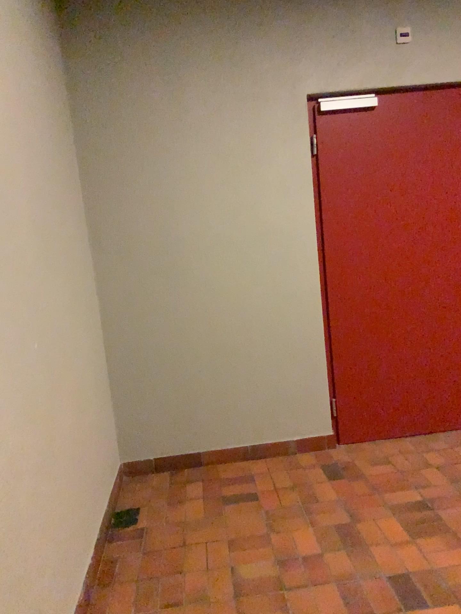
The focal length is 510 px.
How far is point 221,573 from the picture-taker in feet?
7.09

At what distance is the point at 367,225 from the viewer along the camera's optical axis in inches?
124

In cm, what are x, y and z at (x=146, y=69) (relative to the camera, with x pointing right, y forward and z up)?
(-47, 290, 132)

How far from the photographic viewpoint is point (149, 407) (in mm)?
3152

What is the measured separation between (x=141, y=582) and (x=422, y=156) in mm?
2771

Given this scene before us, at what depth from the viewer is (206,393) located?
10.4 feet

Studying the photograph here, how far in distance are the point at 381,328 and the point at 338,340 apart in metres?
0.29

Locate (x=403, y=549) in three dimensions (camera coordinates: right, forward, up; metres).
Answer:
(0.75, 2.21, -1.08)

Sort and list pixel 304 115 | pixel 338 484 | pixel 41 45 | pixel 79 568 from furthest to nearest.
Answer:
pixel 304 115
pixel 338 484
pixel 41 45
pixel 79 568

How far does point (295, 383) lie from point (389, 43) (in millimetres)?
2114

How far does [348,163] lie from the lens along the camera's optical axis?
3.09 metres

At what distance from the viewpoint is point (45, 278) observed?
1.99m

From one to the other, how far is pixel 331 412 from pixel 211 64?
2247 mm

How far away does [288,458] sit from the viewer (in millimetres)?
3174

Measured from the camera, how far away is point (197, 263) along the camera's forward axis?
10.1ft

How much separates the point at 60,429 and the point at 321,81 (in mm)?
2380

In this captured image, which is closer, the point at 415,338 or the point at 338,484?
the point at 338,484

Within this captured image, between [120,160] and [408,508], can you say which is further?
[120,160]

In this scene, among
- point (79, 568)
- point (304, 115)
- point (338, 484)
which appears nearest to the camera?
point (79, 568)

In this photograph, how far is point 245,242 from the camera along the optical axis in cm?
307

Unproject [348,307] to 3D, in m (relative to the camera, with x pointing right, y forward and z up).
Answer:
(0.75, 3.21, -0.04)

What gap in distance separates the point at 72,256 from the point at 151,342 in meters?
0.81
